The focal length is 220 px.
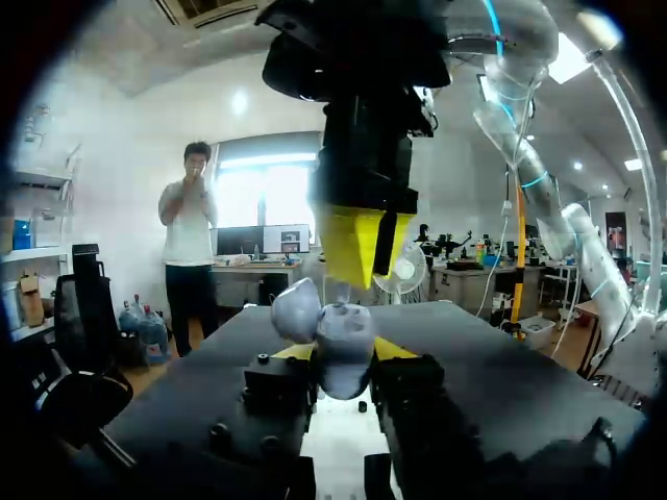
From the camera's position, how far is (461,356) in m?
0.325

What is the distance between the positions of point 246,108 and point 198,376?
2.807 meters

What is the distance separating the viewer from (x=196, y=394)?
8.26 inches

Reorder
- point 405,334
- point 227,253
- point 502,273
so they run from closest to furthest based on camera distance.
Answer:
1. point 405,334
2. point 502,273
3. point 227,253

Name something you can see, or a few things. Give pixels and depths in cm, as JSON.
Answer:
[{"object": "open lilac earbud case", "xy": [346, 342], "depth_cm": 8.4}, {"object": "raised lid", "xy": [297, 308], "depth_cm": 8.8}]

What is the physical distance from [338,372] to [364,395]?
20.7 centimetres

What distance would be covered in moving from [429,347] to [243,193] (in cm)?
323.9

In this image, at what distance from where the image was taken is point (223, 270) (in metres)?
2.088

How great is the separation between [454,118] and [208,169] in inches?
147.51

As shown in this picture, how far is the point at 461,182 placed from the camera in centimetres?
283.9

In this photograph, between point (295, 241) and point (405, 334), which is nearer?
point (405, 334)

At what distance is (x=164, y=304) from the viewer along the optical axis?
2.039 metres

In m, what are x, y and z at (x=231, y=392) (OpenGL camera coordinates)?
(-0.158, -0.194, -0.236)

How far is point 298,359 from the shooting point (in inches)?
3.43

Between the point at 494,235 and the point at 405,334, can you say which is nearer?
the point at 405,334

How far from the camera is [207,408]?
188mm

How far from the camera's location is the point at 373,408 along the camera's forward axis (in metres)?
0.217

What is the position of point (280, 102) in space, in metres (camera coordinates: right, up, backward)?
(-0.730, 1.778, -2.036)
